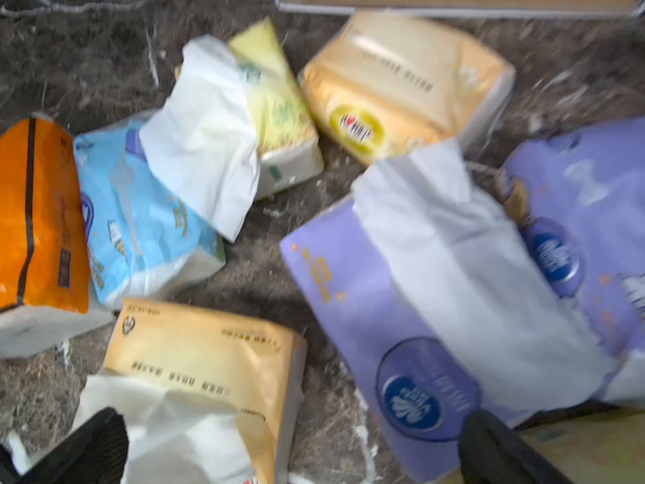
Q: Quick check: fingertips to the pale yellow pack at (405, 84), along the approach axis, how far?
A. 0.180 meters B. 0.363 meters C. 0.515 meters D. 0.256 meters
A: A.
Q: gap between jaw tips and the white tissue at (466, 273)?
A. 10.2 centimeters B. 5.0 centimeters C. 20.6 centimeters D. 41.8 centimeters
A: A.
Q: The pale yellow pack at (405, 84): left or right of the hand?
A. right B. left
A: A.
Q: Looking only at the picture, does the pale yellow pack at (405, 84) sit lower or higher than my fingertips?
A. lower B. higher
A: B.
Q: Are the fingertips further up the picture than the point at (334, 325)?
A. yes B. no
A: B.
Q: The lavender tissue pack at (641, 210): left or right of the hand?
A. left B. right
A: B.
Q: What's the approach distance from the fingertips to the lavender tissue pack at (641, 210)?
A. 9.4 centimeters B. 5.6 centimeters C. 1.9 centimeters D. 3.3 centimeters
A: A.
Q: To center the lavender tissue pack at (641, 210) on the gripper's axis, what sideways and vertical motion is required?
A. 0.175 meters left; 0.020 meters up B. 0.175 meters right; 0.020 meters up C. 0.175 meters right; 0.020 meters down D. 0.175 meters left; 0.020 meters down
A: B.
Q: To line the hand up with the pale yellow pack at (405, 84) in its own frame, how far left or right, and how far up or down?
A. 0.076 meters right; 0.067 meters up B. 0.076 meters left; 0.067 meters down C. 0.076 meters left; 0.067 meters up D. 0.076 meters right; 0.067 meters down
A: A.
